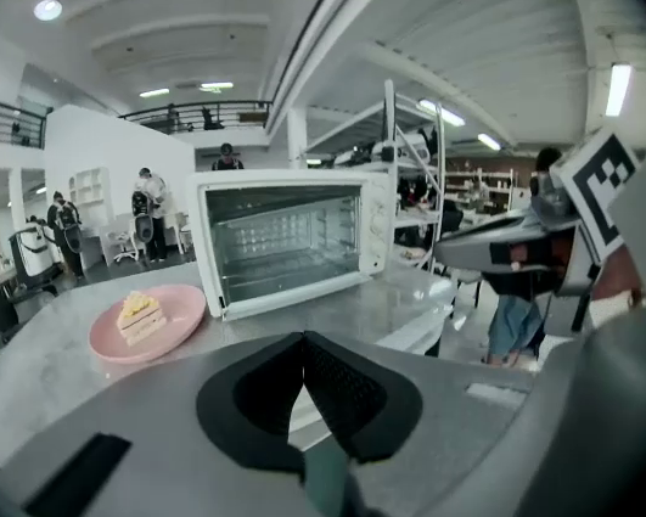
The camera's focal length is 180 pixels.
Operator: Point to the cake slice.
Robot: (139, 314)
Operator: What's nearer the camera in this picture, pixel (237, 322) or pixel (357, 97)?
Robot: Pixel (237, 322) is nearer.
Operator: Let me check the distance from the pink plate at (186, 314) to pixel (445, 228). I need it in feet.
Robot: Approximately 9.7 feet.
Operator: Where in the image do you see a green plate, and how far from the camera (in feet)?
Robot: I don't see a green plate.
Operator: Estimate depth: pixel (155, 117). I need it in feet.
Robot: It's about 9.7 feet away.
